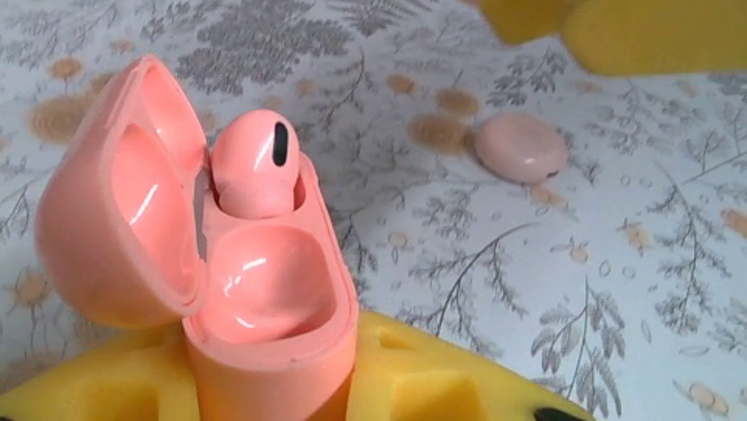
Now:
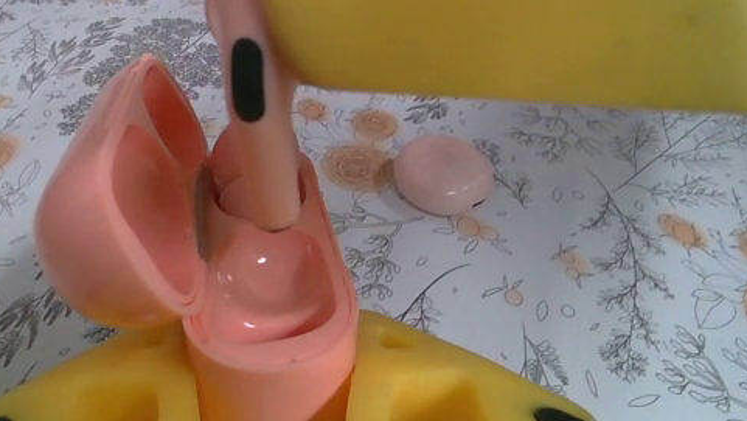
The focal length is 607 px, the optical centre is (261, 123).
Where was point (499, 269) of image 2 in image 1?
[567, 231]
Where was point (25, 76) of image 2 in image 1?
[146, 28]
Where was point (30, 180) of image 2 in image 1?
hidden
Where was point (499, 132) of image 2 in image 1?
[574, 123]
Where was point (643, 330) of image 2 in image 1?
[699, 297]
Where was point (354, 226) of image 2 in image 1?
[437, 181]
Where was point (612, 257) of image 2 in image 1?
[674, 236]
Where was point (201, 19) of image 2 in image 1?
out of view
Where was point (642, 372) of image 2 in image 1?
[694, 329]
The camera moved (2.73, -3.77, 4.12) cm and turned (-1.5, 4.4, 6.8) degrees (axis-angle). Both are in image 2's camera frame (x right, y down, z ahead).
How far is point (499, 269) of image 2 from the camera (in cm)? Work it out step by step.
In image 1: (567, 231)
Lens distortion: small
Without the rotation = (567, 231) rotated by (1.5, -4.4, -6.8) degrees = (519, 178)
Disparity in y = 178 - 269 = -91 px
Pixels from centre = 178 - 123 = 55 px
Depth = (focal length * move down - pixels from centre * move ahead) / disparity = (607 * (-3.77) - 55 * 4.12) / (-91) = (-2288.39 - 226.6) / (-91) = -2514.99 / (-91) = 27.6 cm
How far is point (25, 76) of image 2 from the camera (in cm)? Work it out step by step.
In image 1: (146, 28)
Lens distortion: small
Without the rotation = (146, 28) rotated by (1.5, -4.4, -6.8) degrees = (85, 27)
Disparity in x = 85 - 25 = 60 px
Pixels from centre = 85 - 261 = -176 px
Depth = (focal length * move right - pixels from centre * move ahead) / disparity = (607 * 2.73 - (-176) * 4.12) / 60 = (1657.11 - (-725.12)) / 60 = 2382.23 / 60 = 39.7 cm
